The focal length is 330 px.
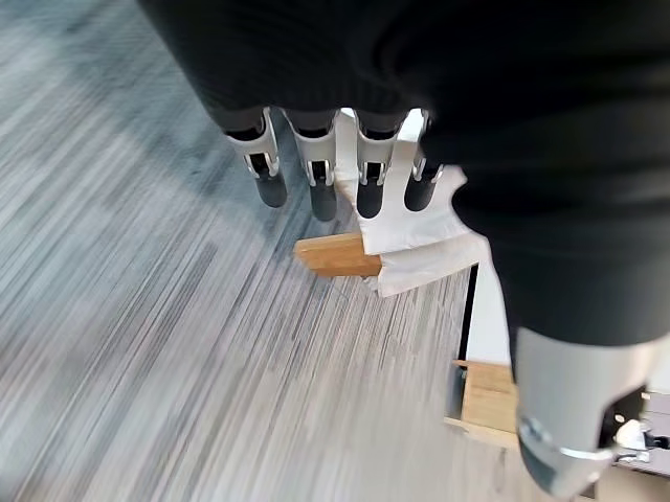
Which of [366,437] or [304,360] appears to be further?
[366,437]

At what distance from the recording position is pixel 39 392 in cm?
43.2

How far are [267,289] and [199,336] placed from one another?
0.160 metres

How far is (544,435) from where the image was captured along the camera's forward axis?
0.319ft

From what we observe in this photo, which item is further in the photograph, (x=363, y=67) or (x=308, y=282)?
(x=308, y=282)

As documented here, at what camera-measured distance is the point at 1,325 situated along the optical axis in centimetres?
40.4

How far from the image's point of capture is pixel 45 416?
1.432 ft

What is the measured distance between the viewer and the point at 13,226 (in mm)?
409

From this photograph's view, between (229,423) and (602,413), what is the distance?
665mm

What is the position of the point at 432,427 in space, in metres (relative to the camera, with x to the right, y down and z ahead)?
(0.339, 0.590, 1.230)

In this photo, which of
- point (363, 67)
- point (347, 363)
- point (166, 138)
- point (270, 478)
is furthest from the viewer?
point (347, 363)

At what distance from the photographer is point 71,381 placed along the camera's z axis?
45.7cm

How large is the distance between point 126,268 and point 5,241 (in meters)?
0.135

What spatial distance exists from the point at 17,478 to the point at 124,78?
1.863ft

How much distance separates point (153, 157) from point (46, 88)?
0.143 metres

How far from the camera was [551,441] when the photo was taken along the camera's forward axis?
97mm

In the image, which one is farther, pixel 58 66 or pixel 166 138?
pixel 166 138

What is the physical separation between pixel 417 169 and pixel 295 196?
0.613 meters

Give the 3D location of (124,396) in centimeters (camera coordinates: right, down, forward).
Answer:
(-33.4, 19.5, 50.4)

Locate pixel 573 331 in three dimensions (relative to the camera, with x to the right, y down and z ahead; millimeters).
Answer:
(51, 14, 73)

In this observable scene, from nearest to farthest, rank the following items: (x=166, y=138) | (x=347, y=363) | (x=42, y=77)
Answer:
(x=42, y=77) → (x=166, y=138) → (x=347, y=363)

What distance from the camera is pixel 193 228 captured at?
0.569m

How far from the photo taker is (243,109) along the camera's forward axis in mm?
79
